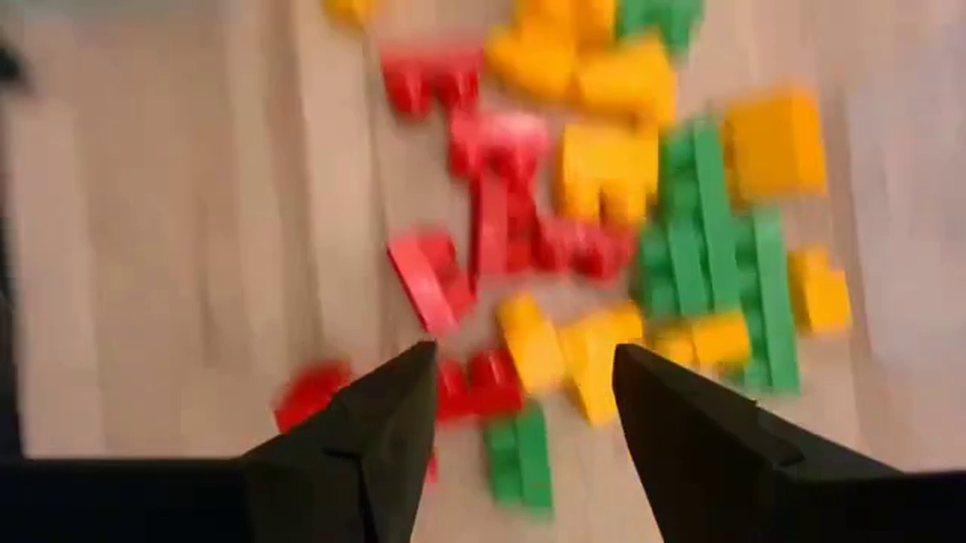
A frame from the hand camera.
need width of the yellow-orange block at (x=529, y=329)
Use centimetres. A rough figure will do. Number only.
3
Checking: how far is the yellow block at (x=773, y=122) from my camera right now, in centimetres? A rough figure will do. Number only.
31
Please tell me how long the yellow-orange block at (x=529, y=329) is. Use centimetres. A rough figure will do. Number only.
6
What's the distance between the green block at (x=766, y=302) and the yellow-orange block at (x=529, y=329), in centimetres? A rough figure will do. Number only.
16
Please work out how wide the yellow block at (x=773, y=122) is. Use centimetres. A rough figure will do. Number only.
7
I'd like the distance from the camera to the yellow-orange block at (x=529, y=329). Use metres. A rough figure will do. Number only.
0.31
